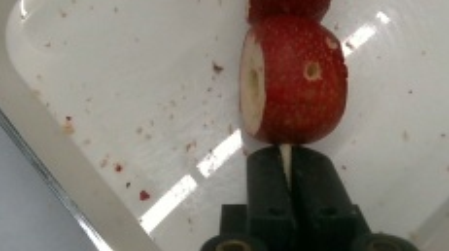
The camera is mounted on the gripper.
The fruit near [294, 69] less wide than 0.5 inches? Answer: no
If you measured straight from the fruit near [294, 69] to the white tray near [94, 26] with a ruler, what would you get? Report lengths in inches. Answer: 2.8 inches
